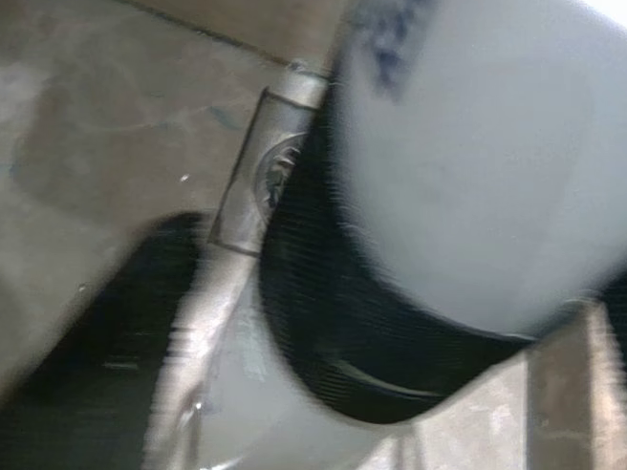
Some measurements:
**Question:** does the point at [43, 73] sit further than 0.15 m away from the lens
**Answer:** Yes.

**Question:** In this picture, how far from the camera is the point at [559, 437]? Report lengths in meters.
**Answer:** 0.269

**Question:** distance from camera to the point at [325, 29]? Report lengths in meters.
**Answer:** 0.341

